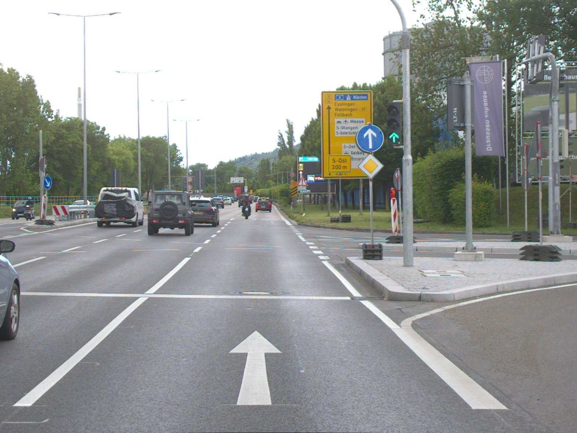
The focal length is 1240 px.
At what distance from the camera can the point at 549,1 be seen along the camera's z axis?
53691mm

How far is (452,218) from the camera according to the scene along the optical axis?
56.7 meters

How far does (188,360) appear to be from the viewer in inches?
456

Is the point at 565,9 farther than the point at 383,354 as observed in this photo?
Yes

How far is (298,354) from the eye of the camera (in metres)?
12.2

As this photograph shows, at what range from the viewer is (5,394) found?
31.6ft

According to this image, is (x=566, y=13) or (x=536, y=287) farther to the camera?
(x=566, y=13)

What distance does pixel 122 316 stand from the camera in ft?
52.1

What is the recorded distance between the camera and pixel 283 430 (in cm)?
820

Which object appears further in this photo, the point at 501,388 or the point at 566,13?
the point at 566,13

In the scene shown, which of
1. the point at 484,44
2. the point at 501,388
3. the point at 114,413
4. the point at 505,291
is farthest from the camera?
the point at 484,44

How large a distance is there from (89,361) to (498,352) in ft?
13.5

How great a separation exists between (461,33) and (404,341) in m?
59.5

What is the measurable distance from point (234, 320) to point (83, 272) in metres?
9.64

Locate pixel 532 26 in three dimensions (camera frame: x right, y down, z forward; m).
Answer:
(11.29, -8.74, 57.27)

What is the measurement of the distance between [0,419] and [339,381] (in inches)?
119

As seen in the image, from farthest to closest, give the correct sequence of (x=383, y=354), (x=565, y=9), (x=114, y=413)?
(x=565, y=9), (x=383, y=354), (x=114, y=413)

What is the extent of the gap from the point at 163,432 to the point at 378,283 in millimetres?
14201

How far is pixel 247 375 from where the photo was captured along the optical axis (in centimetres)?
1089

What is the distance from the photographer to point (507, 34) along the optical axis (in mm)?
59022

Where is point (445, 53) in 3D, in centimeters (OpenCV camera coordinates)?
(878, -906, 6914)

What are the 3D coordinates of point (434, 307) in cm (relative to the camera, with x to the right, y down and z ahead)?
(203, 127, 1732)

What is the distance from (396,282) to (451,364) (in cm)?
884
